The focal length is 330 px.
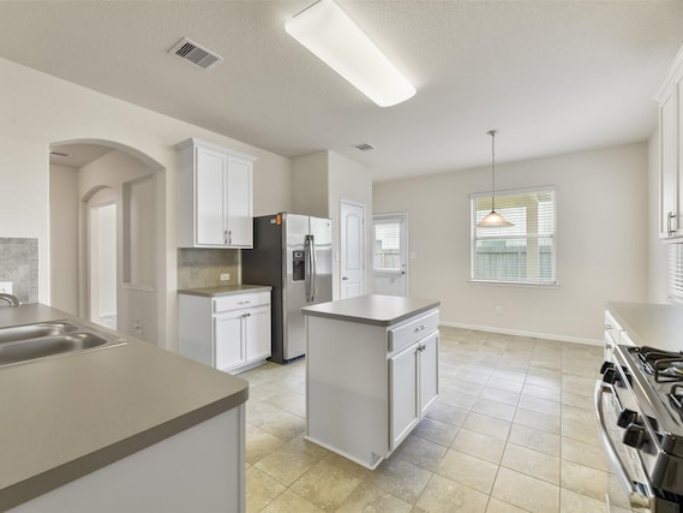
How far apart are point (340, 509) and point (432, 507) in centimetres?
47

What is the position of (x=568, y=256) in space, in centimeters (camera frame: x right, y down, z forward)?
(326, 0, 484)

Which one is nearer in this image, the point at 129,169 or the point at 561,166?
the point at 129,169

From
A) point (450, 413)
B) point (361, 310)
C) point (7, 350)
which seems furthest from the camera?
point (450, 413)

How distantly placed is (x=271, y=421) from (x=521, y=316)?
424cm

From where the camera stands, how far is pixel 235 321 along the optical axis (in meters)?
3.36

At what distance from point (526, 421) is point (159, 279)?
3648mm

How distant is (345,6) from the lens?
6.29 ft

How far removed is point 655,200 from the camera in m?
4.01

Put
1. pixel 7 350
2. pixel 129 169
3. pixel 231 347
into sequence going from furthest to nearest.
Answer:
pixel 129 169, pixel 231 347, pixel 7 350

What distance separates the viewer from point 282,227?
3.68m

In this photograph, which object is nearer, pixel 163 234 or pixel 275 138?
pixel 163 234

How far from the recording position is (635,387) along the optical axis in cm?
107

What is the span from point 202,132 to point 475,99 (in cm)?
289

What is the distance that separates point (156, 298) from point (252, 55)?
2.64 m

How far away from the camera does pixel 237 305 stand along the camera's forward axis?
11.1 feet

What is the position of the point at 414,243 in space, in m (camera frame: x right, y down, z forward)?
(1.35, -0.24, 6.15)

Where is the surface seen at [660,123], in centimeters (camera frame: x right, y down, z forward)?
(217, -91, 231)

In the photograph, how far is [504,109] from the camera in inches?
130

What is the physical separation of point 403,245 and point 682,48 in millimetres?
4562

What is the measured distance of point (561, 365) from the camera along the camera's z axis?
3.81 metres

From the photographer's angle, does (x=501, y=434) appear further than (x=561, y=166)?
No

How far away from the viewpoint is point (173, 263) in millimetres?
3437
